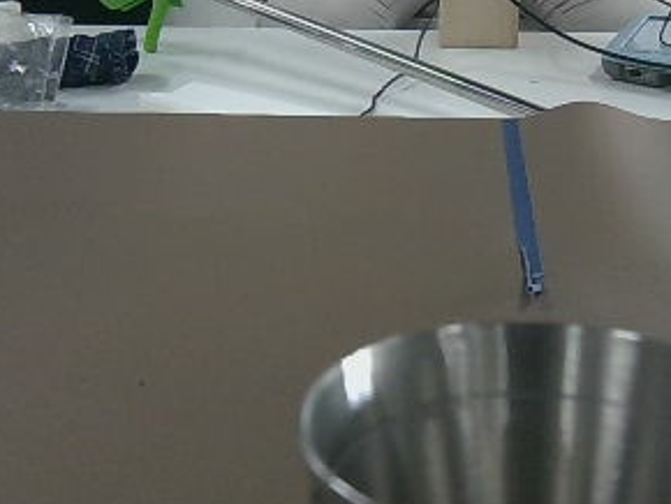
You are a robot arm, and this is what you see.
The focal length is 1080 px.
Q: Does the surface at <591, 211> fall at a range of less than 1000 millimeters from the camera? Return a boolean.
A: true
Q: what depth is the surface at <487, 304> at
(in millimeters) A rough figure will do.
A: About 441 millimeters from the camera.
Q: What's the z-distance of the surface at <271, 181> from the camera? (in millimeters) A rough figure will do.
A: 576 millimeters.
